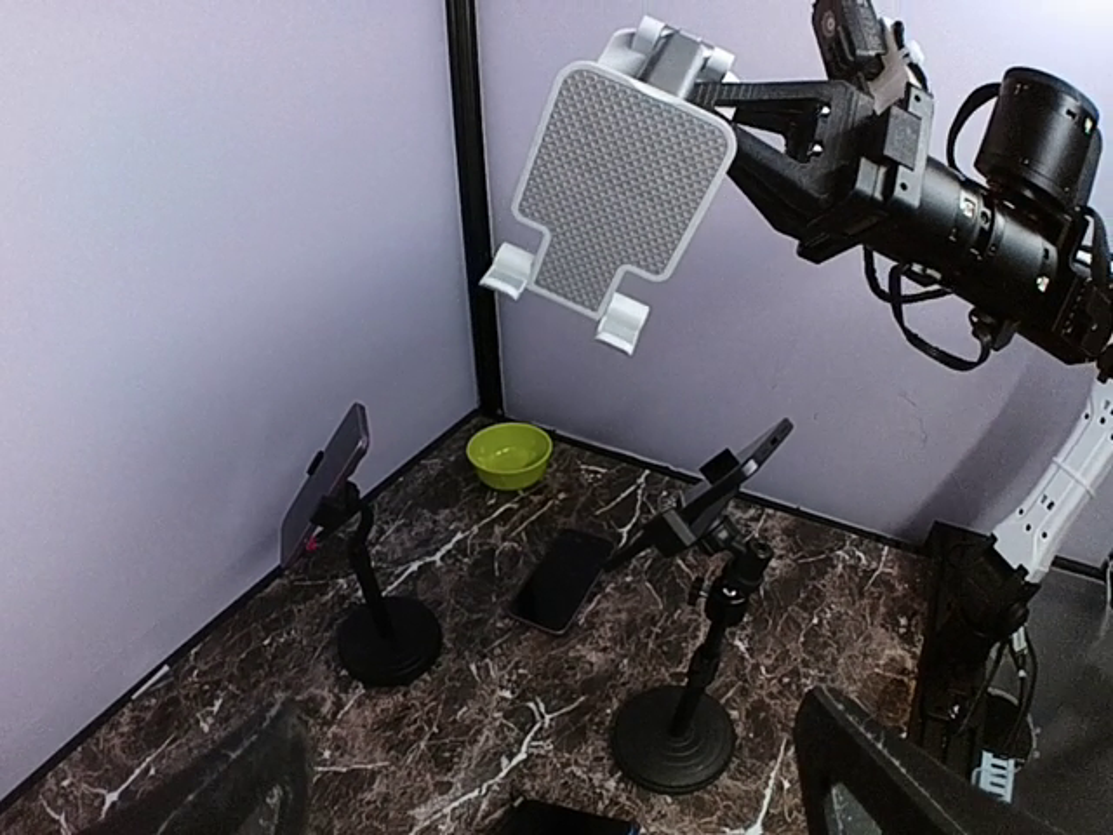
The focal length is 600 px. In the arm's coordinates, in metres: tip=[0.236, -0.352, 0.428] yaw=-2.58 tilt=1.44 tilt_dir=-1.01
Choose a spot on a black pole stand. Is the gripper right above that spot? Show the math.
Black pole stand: pixel (670, 734)
Where the gripper would land: below the image
Offset right in the image ≈ 0.096 m
Offset up in the image ≈ 0.203 m
Image right, in the arm's axes = (cos(yaw), sin(yaw)) = (cos(-2.58), sin(-2.58)) = (-0.846, -0.533)
Image up, in the arm's axes = (-sin(yaw), cos(yaw)) = (0.533, -0.846)
Move = offset right × image right + offset up × image up = 0.096 × (-0.846, -0.533) + 0.203 × (0.533, -0.846) = (0.027, -0.223) m
New position = tip + move = (0.236, -0.352) + (0.027, -0.223) = (0.263, -0.575) m
Length of the move = √(0.027² + (-0.223)²) = 0.225 m
Lined up (within 0.02 m)? 0.225 ≥ 0.02, so no
